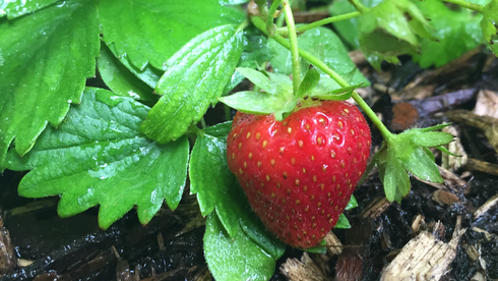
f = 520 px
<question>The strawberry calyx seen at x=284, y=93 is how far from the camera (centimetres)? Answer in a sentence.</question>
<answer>Along the camera's viewing axis, the strawberry calyx seen at x=284, y=93 is 11.9 centimetres out.</answer>
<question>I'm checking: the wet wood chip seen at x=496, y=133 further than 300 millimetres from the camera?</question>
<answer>No.</answer>
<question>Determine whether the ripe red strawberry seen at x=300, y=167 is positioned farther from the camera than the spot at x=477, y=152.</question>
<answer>No.</answer>
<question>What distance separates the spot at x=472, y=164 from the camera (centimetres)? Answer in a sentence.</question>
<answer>The distance from the camera to the spot at x=472, y=164 is 15.4 centimetres.</answer>
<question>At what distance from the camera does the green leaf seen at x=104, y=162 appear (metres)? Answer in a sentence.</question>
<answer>The camera sees the green leaf seen at x=104, y=162 at a depth of 0.127 metres.</answer>
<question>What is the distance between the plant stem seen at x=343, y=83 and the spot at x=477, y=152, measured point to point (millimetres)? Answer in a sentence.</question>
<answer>The plant stem seen at x=343, y=83 and the spot at x=477, y=152 sit about 63 millimetres from each other.</answer>
